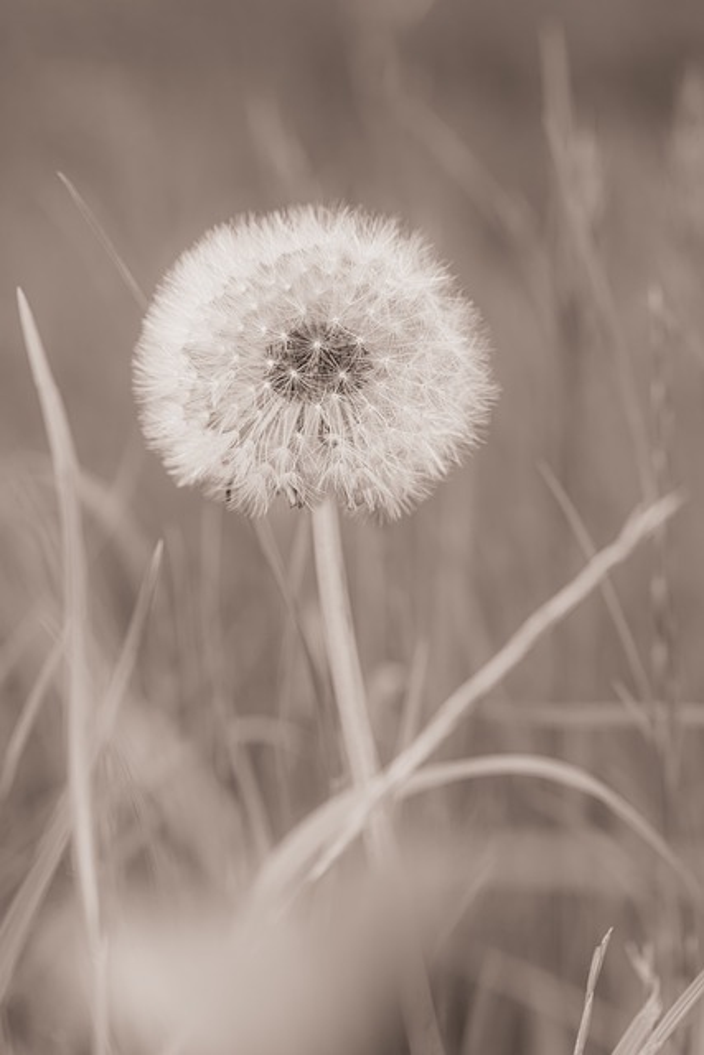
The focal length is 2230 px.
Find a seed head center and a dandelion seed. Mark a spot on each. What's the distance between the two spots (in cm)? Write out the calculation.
Seed head center: pixel (317, 363), depth ≈ 28.4 cm
Dandelion seed: pixel (310, 363), depth ≈ 28.3 cm
Difference across the image ≈ 0.1 cm
Depth difference = 28.4 − 28.3 = 0.1 cm
Straight-line distance = √(difference across the image² + depth difference²) = √(0.1² + 0.1²) = 0.1 cm
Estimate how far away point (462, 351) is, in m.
0.289
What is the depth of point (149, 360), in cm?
29.1
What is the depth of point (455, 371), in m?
0.290
